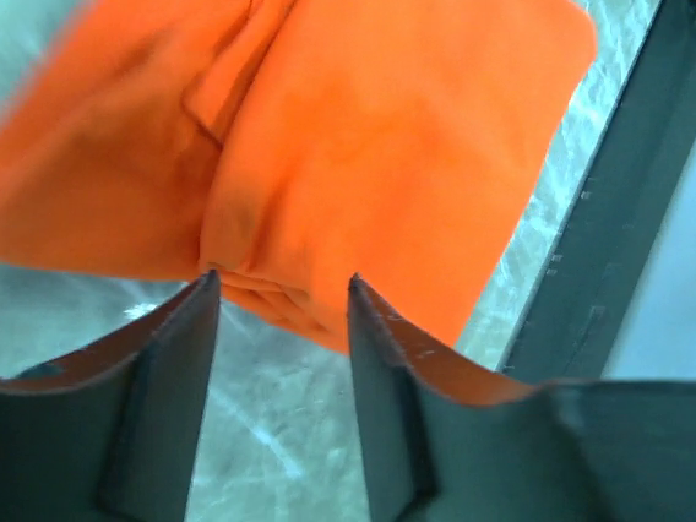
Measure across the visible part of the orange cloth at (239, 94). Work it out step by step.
True size ≈ 23.4 cm
Opposite edges: (54, 46), (537, 173)
Apparent size = √((537 - 54)² + (173 - 46)²) = 499 px
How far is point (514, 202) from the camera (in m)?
0.251
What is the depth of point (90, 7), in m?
0.175
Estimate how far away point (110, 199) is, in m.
0.166
